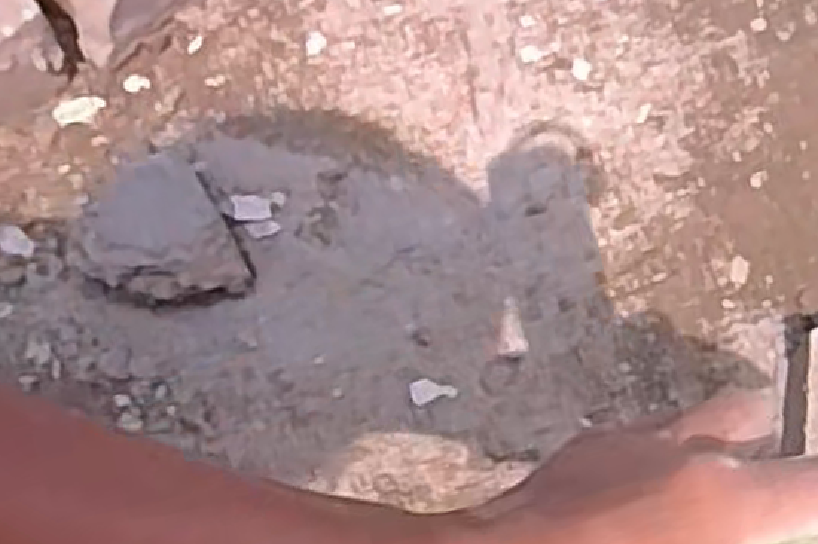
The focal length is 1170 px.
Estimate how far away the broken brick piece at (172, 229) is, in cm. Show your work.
Opposite edges: (69, 250), (244, 250)
True size ≈ 8.6 cm
Apparent size = 244 − 69 = 175 px
Depth = focal length × true size ÷ apparent size = 1170 × 8.6 ÷ 175 = 57.5 cm
